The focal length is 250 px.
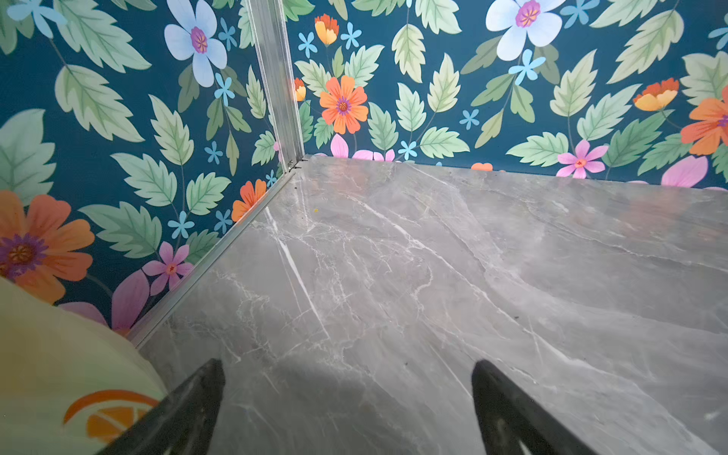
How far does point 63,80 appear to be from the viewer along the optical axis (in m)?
0.204

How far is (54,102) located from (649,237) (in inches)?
22.18

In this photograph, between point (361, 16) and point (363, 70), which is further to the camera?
point (363, 70)

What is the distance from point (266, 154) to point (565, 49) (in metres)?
0.455

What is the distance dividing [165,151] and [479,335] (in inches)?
14.29

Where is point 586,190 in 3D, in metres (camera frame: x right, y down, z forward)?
(0.316, -0.050, 0.337)

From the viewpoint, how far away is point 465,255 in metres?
0.262

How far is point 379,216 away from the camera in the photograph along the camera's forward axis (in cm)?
32.1

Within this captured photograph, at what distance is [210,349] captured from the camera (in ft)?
0.668

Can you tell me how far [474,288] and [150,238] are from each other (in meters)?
0.345

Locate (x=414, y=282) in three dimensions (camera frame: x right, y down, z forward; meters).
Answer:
(0.062, 0.046, 0.240)

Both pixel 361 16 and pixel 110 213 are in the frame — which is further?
pixel 361 16

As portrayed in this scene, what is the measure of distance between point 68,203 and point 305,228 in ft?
0.688

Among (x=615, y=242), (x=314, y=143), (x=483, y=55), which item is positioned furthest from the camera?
(x=314, y=143)

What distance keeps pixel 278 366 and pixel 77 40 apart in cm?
29.6

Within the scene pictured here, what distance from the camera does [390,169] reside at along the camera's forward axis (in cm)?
40.9

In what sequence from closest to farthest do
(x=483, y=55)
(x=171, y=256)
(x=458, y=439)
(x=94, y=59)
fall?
1. (x=458, y=439)
2. (x=94, y=59)
3. (x=171, y=256)
4. (x=483, y=55)

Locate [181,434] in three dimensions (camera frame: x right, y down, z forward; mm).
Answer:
(-47, 53, 70)

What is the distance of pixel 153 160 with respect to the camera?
0.279 m

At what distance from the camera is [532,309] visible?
21.2cm

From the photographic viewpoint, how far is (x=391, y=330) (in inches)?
8.11

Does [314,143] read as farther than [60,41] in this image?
Yes

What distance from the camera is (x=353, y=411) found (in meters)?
0.166
